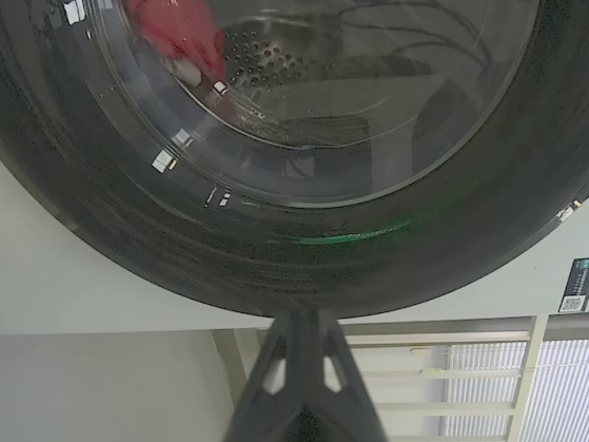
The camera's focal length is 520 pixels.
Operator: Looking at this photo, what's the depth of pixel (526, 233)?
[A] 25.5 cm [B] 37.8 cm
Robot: [B]
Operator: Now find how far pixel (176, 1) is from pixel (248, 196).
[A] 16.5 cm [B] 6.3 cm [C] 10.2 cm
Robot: [A]
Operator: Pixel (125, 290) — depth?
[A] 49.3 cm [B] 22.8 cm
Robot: [A]
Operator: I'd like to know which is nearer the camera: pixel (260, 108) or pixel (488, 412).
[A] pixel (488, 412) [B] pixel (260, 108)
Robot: [B]
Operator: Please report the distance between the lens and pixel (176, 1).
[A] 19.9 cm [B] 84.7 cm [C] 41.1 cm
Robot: [C]
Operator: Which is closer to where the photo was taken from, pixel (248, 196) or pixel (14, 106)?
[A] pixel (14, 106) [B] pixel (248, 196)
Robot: [A]
